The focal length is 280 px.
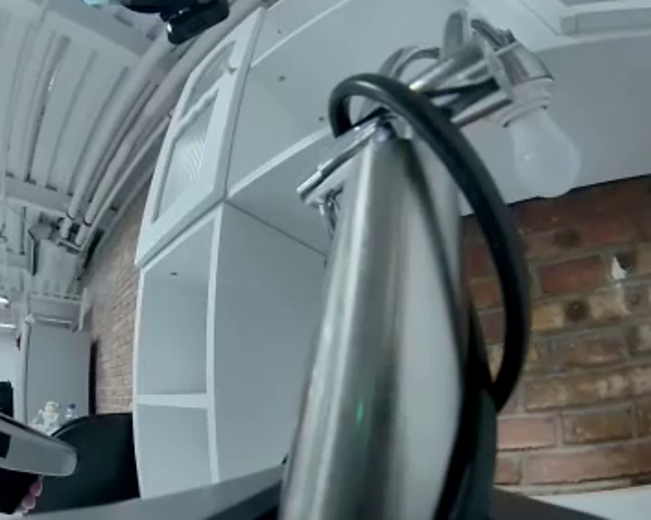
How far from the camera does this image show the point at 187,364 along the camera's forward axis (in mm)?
494

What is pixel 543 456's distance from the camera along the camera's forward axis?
259 mm

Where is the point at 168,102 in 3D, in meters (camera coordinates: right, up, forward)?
(-0.844, 0.892, 1.422)

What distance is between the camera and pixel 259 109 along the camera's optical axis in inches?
19.07

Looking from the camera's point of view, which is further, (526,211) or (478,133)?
(526,211)

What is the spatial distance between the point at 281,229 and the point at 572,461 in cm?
54.7

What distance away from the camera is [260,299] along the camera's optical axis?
0.36 m

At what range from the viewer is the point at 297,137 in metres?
0.56

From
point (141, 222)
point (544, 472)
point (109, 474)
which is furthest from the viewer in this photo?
point (141, 222)

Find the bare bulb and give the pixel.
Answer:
(539,142)

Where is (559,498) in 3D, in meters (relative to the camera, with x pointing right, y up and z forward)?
(0.304, -0.287, 0.199)

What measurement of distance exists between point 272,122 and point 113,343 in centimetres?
175.7

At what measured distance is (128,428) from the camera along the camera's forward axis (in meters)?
0.39

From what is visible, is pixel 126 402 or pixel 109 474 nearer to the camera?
pixel 109 474

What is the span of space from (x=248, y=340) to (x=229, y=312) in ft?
0.13

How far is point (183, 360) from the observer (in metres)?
0.49

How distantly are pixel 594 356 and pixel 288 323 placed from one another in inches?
17.35

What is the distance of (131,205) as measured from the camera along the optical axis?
77.40 inches
